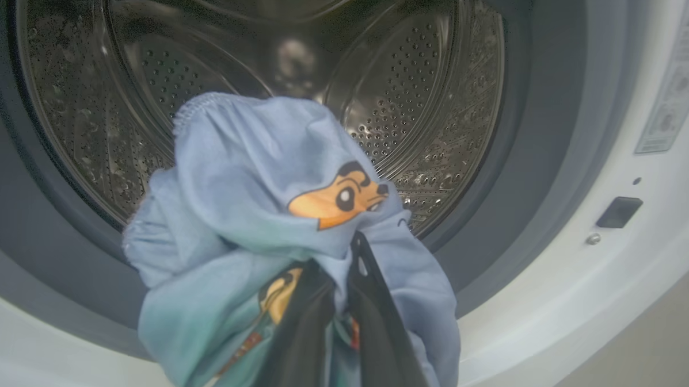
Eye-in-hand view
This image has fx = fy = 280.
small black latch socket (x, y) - (619, 212)
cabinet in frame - N.
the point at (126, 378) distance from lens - 0.192 m.
